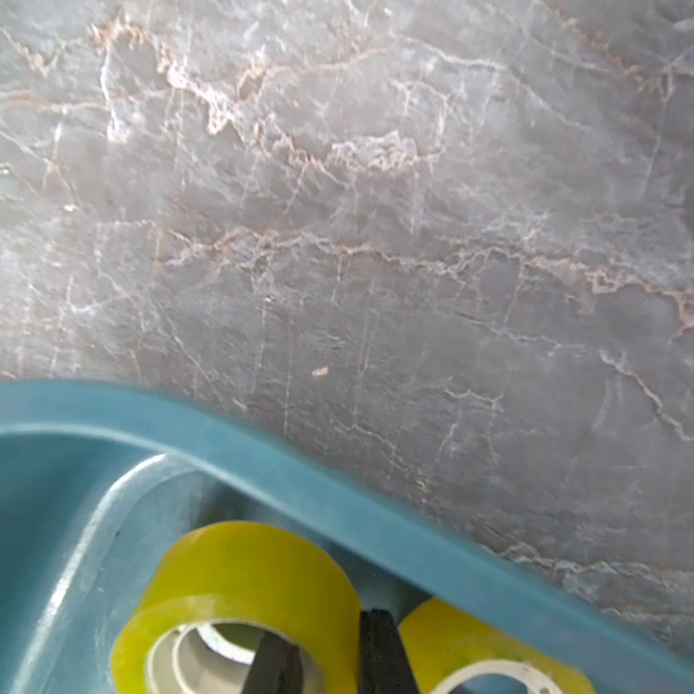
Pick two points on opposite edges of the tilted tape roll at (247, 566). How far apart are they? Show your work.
Actual size ≈ 4.4 cm
Edge pixels: (117, 639), (357, 649)
Size in pixels = sqrt((357 - 117)^2 + (649 - 639)^2) = 240 px
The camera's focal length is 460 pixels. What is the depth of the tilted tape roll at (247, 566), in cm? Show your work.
Distance from the camera = focal length * actual size / size in pixels = 460 * 4.4 / 240 = 8.4 cm
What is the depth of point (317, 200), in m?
0.114
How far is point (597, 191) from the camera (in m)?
0.112
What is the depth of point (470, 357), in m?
0.116
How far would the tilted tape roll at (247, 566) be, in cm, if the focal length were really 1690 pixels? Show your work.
Distance from the camera = focal length * actual size / size in pixels = 1690 * 4.4 / 240 = 31.0 cm
